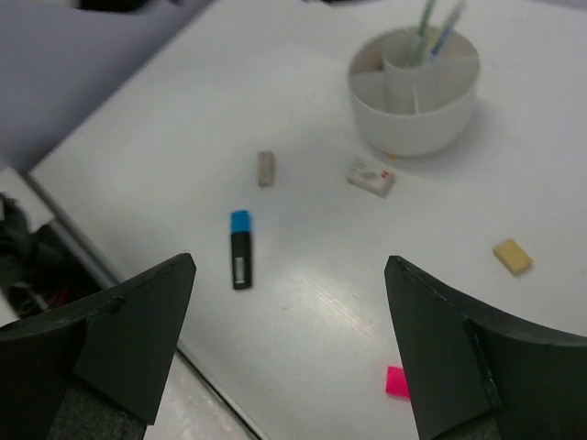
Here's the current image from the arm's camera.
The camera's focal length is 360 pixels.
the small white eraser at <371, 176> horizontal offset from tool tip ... right by 9.2 centimetres
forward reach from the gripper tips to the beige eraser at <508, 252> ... 13.3 centimetres
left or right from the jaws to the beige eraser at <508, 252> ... right
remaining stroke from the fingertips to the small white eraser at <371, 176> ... 24.9 centimetres
